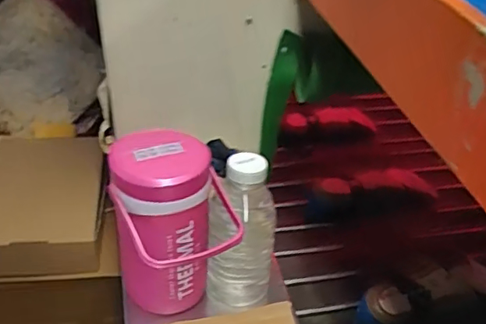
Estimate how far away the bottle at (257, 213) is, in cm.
72.3
